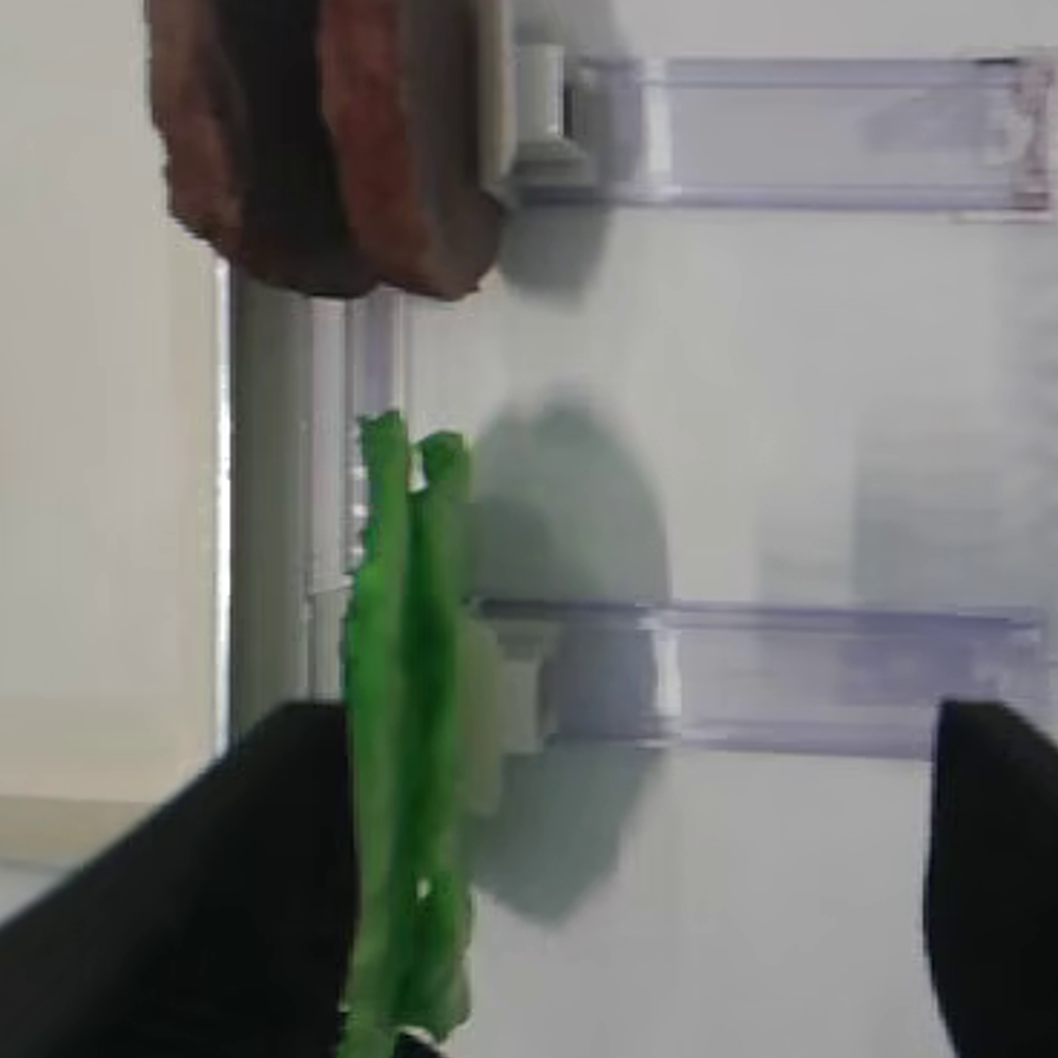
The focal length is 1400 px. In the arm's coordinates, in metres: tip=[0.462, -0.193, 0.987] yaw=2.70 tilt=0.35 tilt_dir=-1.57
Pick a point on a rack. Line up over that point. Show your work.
Rack: pixel (766, 674)
Spot straight below the gripper: (768, 557)
Error right in the picture ≈ 0.000 m
Error up in the picture ≈ -0.028 m
Picture right, in the arm's axes = (cos(yaw), sin(yaw)) = (cos(2.70), sin(2.70)) = (-0.904, 0.427)
Picture up, in the arm's axes = (-sin(yaw), cos(yaw)) = (-0.427, -0.904)
Move = error right · picture right + error up · picture up = 0.000 · (-0.904, 0.427) + (-0.028) · (-0.427, -0.904) = (0.012, 0.025) m
New position = tip + move = (0.462, -0.193) + (0.012, 0.025) = (0.474, -0.168) m
Length of the move = √(0.012² + 0.025²) = 0.028 m
Lined up before the move (within 0.02 m)? 0.028 ≥ 0.02, so no
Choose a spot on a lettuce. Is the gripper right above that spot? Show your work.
Lettuce: pixel (406, 720)
Spot straight below the gripper: (768, 557)
Error right in the picture ≈ -0.056 m
Error up in the picture ≈ -0.020 m
Picture right, in the arm's axes = (cos(yaw), sin(yaw)) = (cos(2.70), sin(2.70)) = (-0.904, 0.427)
Picture up, in the arm's axes = (-sin(yaw), cos(yaw)) = (-0.427, -0.904)
Move = error right · picture right + error up · picture up = -0.056 · (-0.904, 0.427) + (-0.020) · (-0.427, -0.904) = (0.059, -0.006) m
New position = tip + move = (0.462, -0.193) + (0.059, -0.006) = (0.521, -0.199) m
Length of the move = √(0.059² + (-0.006)²) = 0.059 m
Lined up (within 0.02 m)? 0.059 ≥ 0.02, so no
